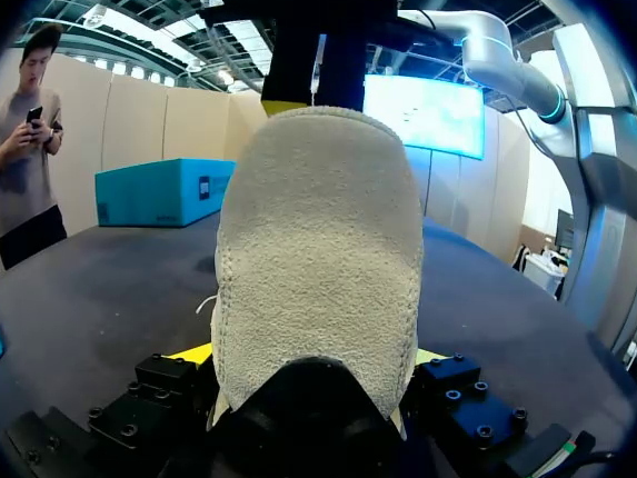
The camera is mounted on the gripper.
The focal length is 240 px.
Input: What's the 3D distance the spot at (x=119, y=357) to the spot at (x=280, y=131) (inches)?
Output: 6.7 inches
Input: What's the 3D distance the spot at (x=284, y=173) to the spot at (x=274, y=141) (inches)?
Output: 0.5 inches
Input: What's the 3D distance the spot at (x=250, y=209) to the spot at (x=289, y=147) (inches)?
Output: 1.0 inches
Input: What's the distance from my viewpoint to the spot at (x=289, y=147) (inches)?
Output: 2.9 inches
Input: the camera and the spot at (x=250, y=209) more than 1 inch apart? Reply YES or NO.
Output: YES
Input: Compared with the spot at (x=280, y=131), is the spot at (x=119, y=357) closer to the camera? Reply YES or NO.
Output: NO
